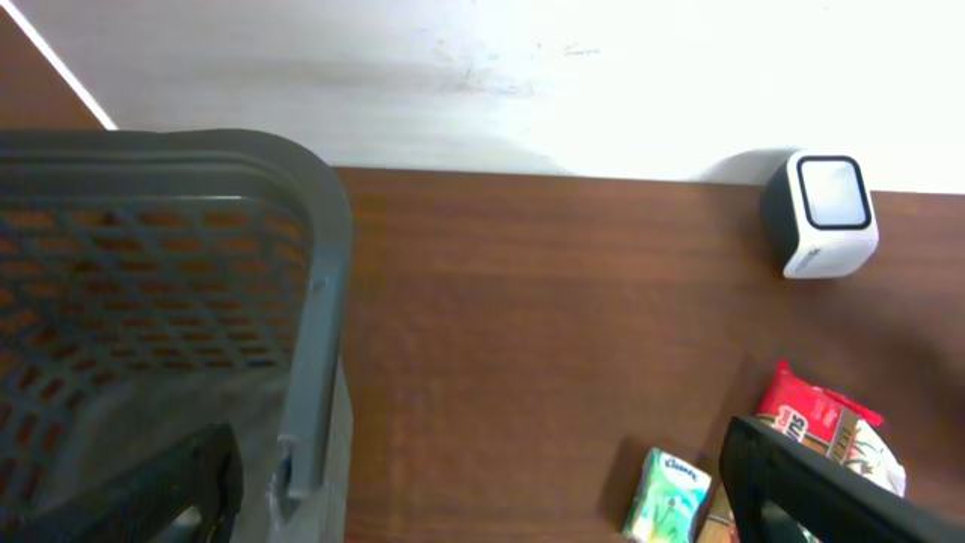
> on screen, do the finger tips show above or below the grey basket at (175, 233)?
In the image, the finger tips are below the grey basket at (175, 233).
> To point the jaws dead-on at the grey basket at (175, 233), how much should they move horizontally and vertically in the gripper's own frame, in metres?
You'd move 0.175 m left and 0.029 m down.
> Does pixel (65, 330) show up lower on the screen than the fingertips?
No.
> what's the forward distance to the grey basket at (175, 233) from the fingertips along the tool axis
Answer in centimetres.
18.8 cm along the approach axis.
